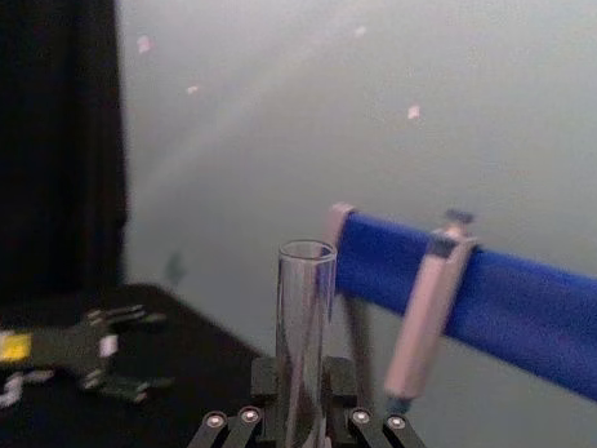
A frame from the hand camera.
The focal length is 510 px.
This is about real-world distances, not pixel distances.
The straight-line distance between point (591, 274) and point (226, 306) is 21.3 inches.
Point (591, 274) sits 16.3 inches from the camera.
Comparing how far point (560, 185) and point (435, 185) are from the camera, the nearer is point (560, 185).
Seen from the camera, point (226, 306) lies at a depth of 32.1 inches.
From where the picture was taken, point (107, 331) is about 18.4 inches away.
The vector from point (435, 185) to point (107, 331) has a length of 13.6 inches.
From the lens, point (531, 443) is about 18.2 inches away.
